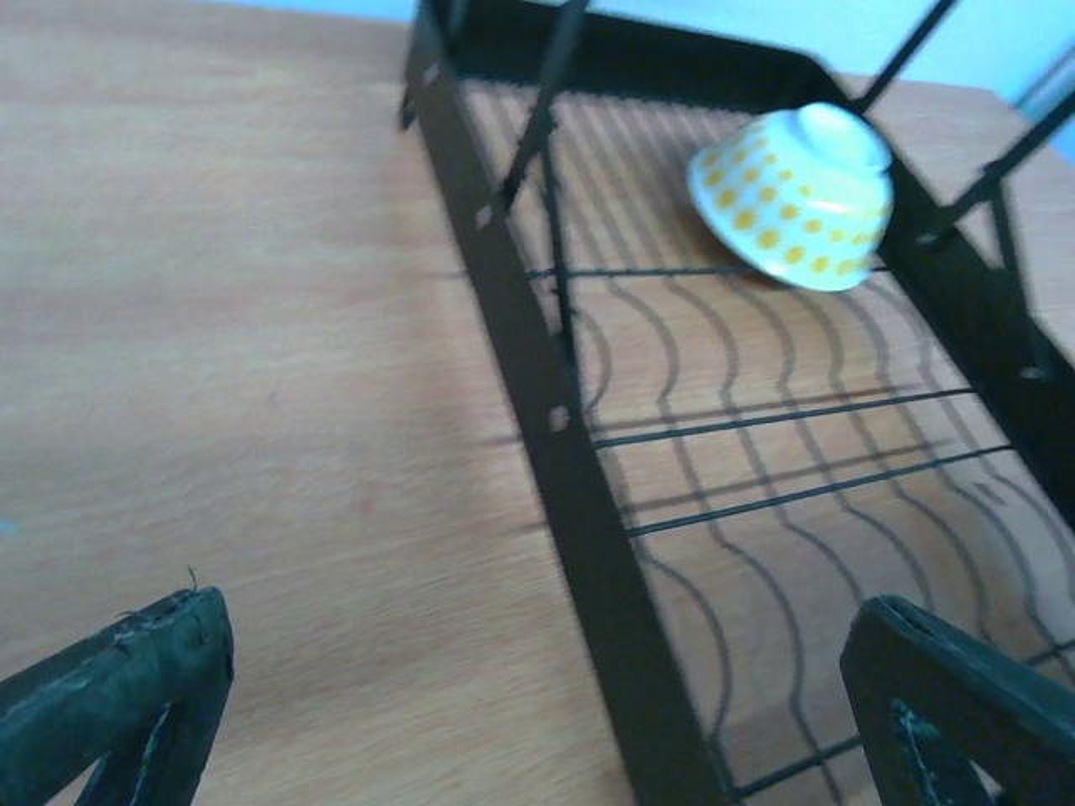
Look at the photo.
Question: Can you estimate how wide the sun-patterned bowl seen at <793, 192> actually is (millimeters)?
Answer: around 109 millimetres

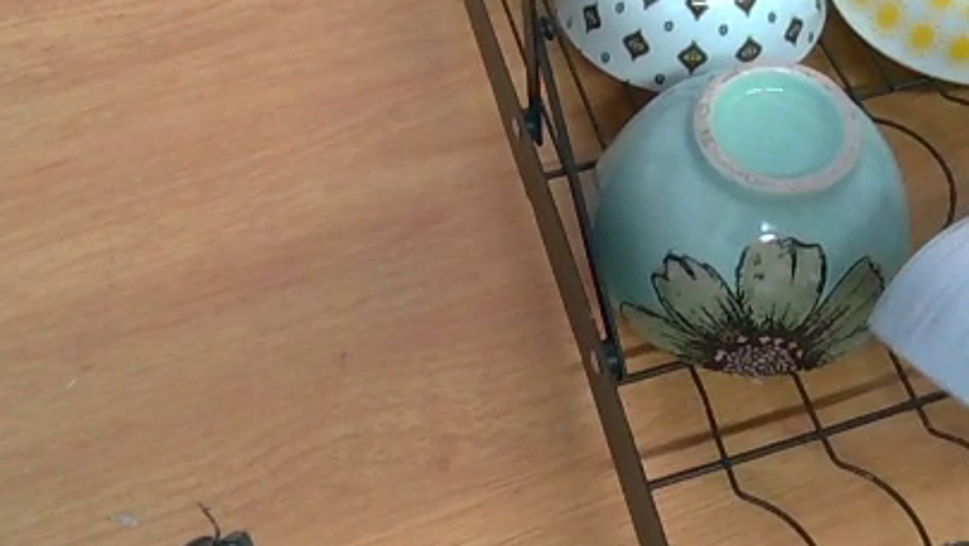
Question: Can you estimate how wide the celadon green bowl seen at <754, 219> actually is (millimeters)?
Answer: around 106 millimetres

